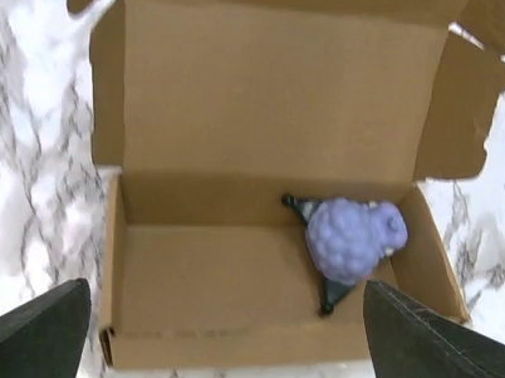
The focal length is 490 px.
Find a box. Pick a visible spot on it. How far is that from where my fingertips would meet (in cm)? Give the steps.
Where the fingertips would meet: pixel (224, 292), depth ≈ 14.9 cm
Box: pixel (255, 79), depth ≈ 25.5 cm
Ahead = object depth - fingertip depth = 25.5 - 14.9 = 10.6 cm
Right of the fingertips ≈ 1.1 cm
Down from the fingertips ≈ -9.7 cm
Distance = √(ahead² + right² + down²) = √(10.6² + 1.1² + (-9.7)²) = 14.4 cm
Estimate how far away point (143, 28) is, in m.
0.23
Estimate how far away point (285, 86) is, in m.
0.26
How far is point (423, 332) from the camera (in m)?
0.10
